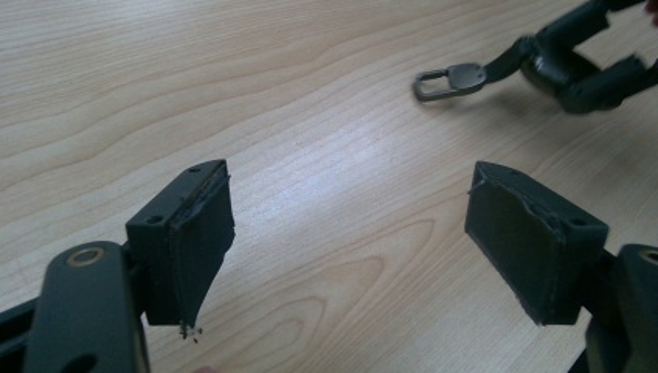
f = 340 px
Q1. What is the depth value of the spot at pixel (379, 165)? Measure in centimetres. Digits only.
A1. 19.1

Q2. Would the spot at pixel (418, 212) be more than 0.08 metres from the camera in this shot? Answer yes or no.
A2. yes

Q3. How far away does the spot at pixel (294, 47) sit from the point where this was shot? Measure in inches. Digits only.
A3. 8.2

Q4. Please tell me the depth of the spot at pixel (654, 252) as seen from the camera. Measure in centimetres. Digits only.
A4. 6.6

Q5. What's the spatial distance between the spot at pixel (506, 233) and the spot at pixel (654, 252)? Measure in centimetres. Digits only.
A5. 2.8

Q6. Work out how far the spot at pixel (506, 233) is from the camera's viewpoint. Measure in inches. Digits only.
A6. 3.4

